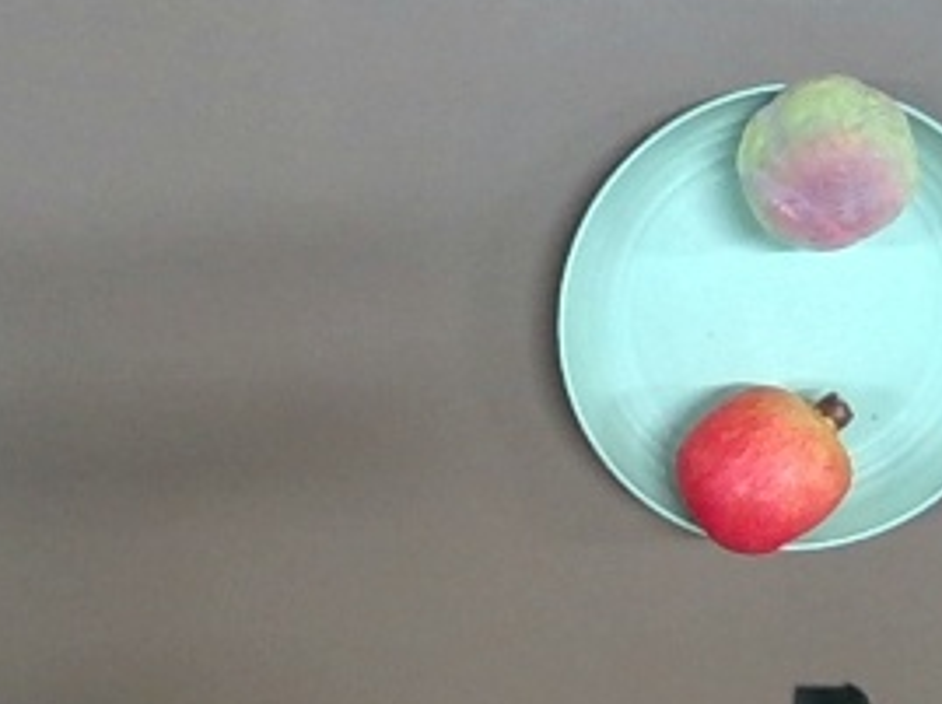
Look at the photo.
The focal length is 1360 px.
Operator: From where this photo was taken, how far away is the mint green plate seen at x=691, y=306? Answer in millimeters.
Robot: ~650 millimeters
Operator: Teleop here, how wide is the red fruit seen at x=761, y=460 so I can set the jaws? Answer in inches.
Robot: ~3.1 inches
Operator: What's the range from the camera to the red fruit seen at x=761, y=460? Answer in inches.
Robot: ~23.9 inches
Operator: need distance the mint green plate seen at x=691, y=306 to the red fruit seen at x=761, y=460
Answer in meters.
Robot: ~0.083 meters
